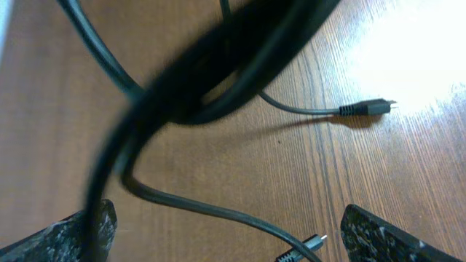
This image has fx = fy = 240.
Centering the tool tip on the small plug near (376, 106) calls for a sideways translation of 14.3 centimeters to the right.
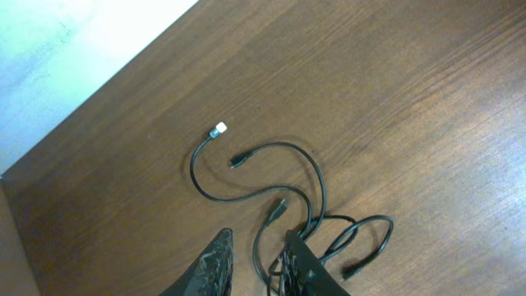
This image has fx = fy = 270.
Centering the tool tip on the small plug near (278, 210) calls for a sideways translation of 2.3 centimeters to the right.
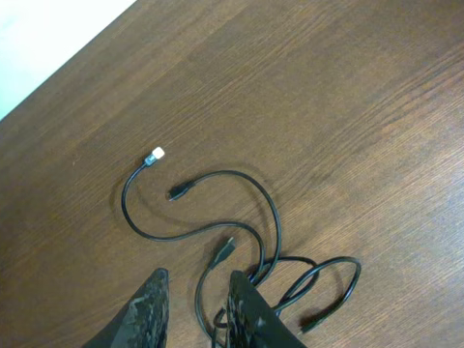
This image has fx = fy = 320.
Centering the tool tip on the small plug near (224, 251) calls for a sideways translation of 2.7 centimeters to the right.
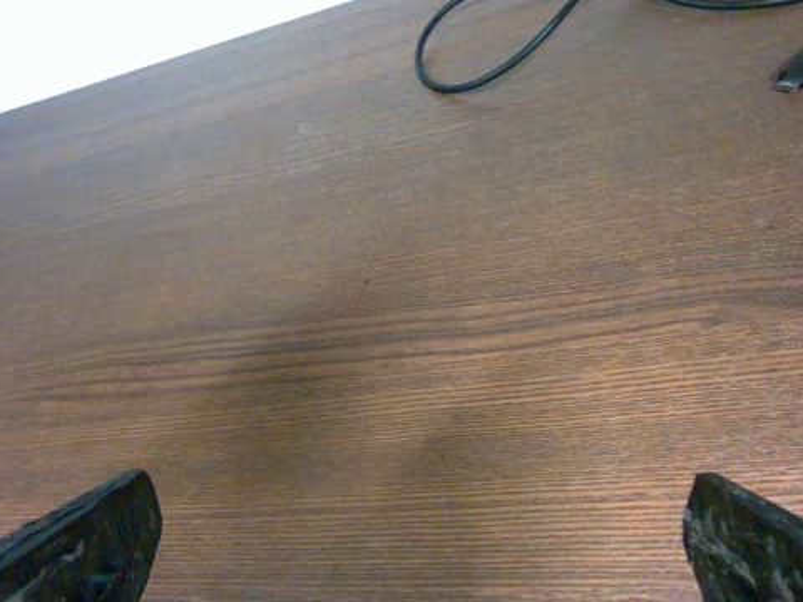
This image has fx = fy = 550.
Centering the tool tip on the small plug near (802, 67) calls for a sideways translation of 21.1 centimeters to the right.
